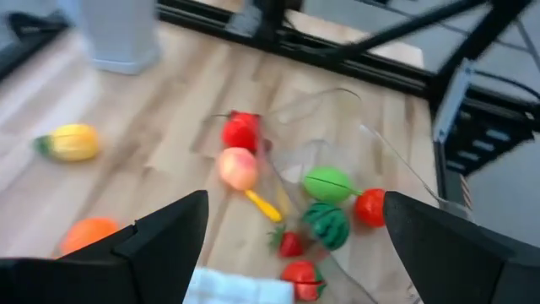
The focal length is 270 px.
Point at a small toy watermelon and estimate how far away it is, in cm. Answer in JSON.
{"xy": [325, 218], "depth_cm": 33.6}
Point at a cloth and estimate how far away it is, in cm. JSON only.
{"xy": [216, 287], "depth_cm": 29.7}
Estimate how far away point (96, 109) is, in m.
0.432
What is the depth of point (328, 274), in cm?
35.6
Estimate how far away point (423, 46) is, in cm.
69.6
